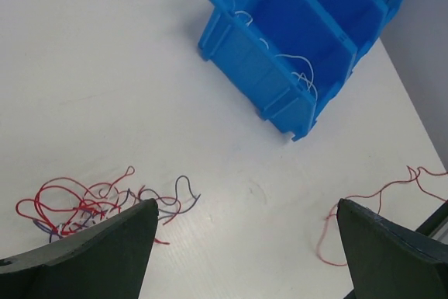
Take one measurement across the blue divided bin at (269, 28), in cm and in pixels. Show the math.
True span: about 18.3 cm
Opposite edges: (236, 86), (319, 4)
Span in the image = sqrt((319 - 236)^2 + (86 - 4)^2) = 117 px
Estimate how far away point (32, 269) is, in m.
0.066
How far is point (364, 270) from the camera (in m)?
0.115
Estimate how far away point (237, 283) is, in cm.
43.3
